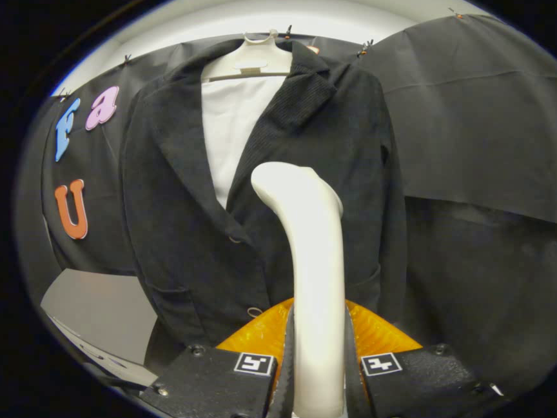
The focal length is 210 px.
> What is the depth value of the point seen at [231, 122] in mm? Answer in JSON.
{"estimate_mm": 235}
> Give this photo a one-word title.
Wardrobe
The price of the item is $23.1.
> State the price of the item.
The item's price is $23.1.
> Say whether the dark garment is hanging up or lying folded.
It is hanging up.
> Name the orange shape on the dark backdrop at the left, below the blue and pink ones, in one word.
Letter
